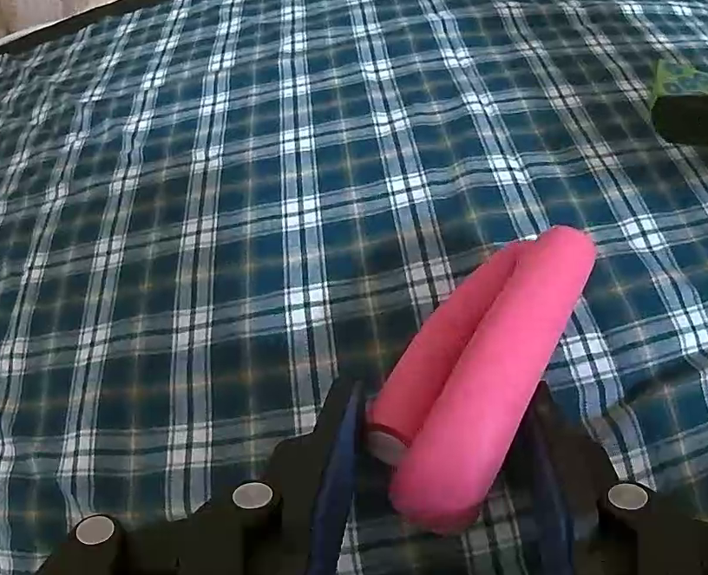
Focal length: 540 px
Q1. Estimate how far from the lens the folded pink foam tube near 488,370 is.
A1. Around 100 mm.

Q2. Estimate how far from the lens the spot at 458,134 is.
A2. Around 196 mm.

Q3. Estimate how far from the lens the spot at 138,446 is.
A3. Around 143 mm.

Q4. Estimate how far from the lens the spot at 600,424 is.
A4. Around 126 mm.

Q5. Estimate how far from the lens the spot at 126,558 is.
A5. Around 71 mm.

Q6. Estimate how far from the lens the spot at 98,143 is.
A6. Around 228 mm.

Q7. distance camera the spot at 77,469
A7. Around 141 mm.

